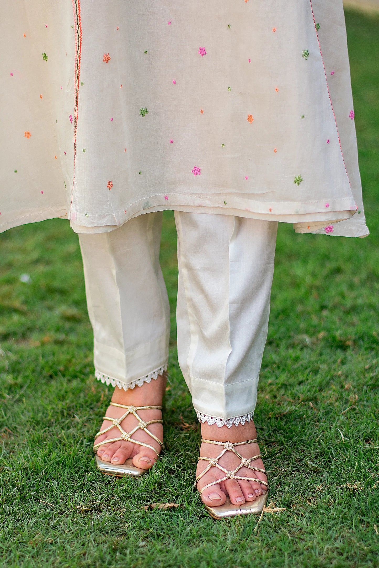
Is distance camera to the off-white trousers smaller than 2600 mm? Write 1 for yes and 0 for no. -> 1
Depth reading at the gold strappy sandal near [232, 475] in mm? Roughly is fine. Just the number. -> 1094
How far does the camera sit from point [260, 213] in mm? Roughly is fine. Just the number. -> 1023
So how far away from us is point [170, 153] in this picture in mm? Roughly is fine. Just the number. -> 1047
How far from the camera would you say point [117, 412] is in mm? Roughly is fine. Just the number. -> 1215
